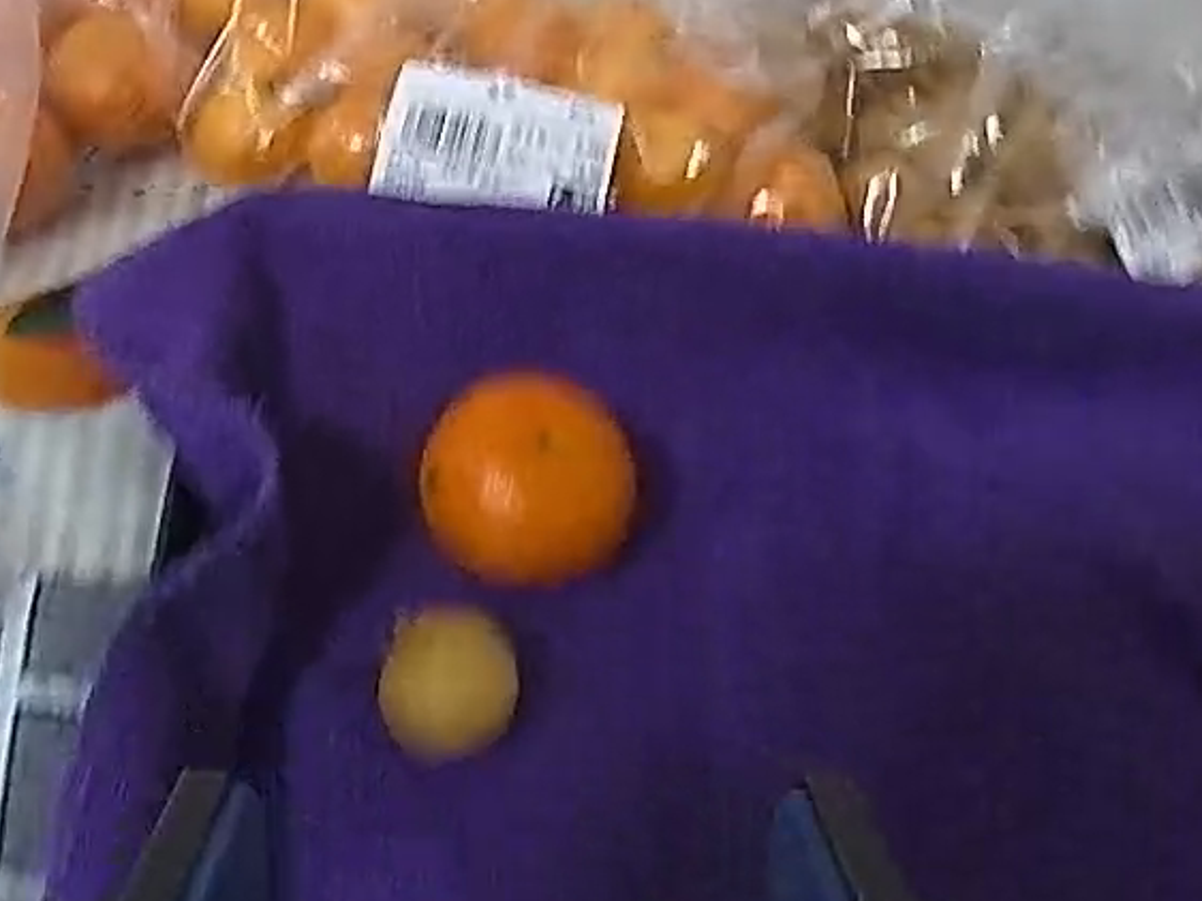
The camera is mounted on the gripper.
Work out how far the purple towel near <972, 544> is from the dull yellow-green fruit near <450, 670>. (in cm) approx 12.5 cm
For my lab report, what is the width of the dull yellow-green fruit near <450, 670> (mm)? Somewhere near 24 mm.
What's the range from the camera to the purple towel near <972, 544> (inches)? It's 11.0 in away.
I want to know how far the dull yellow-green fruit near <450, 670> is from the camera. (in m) The depth is 0.227 m.
